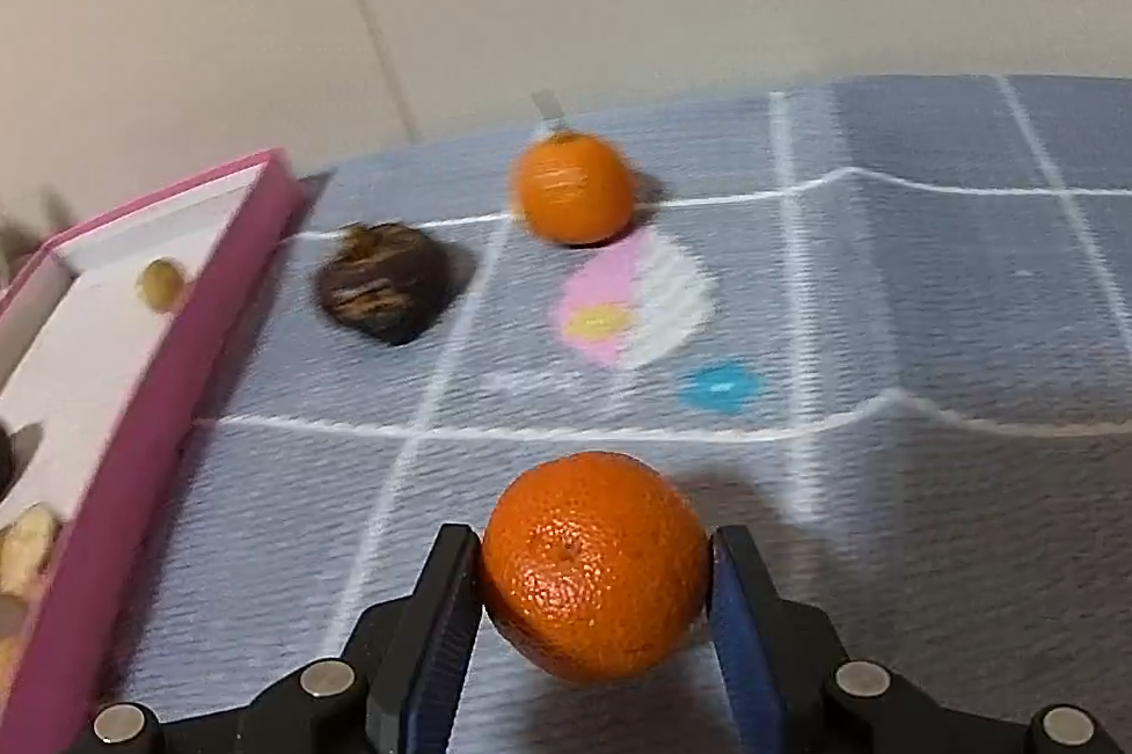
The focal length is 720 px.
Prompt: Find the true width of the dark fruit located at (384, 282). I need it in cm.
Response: Approx. 4.2 centimeters

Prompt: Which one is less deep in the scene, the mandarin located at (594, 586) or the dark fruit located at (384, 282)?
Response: The mandarin

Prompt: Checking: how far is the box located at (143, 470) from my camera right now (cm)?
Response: Approx. 19.1 centimeters

